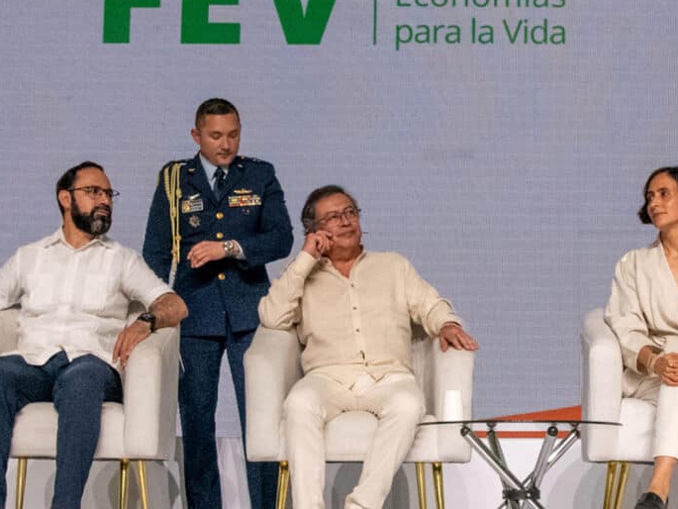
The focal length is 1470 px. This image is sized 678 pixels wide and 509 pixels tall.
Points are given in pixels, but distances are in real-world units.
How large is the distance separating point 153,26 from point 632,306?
248cm

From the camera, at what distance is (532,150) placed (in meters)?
6.09

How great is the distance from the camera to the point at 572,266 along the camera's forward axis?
6057mm

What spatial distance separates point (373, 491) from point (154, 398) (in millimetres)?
744

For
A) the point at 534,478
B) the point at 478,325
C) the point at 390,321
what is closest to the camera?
the point at 534,478

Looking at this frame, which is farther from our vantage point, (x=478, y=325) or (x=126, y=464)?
(x=478, y=325)

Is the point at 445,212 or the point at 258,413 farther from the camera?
the point at 445,212

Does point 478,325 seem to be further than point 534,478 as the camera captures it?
Yes

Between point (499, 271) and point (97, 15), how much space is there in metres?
2.01

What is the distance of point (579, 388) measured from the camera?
6.00 metres

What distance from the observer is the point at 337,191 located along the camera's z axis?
16.2 ft

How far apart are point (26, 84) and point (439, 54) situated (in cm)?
174

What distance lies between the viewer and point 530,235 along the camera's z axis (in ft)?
20.0

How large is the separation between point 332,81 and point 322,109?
4.9 inches

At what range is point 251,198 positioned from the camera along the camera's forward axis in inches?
204

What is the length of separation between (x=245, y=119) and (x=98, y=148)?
0.63 m

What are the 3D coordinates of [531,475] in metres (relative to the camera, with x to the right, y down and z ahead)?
(0.54, 0.63, 4.16)

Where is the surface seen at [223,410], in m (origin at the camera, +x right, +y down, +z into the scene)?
(-0.47, 0.64, 5.99)

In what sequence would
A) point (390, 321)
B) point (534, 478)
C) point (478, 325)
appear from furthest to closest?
1. point (478, 325)
2. point (390, 321)
3. point (534, 478)

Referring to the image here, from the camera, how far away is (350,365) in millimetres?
4784

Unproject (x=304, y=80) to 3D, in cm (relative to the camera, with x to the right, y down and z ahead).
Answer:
(-15, -73, 616)

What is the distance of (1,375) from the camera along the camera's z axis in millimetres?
4552

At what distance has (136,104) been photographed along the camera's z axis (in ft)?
20.2
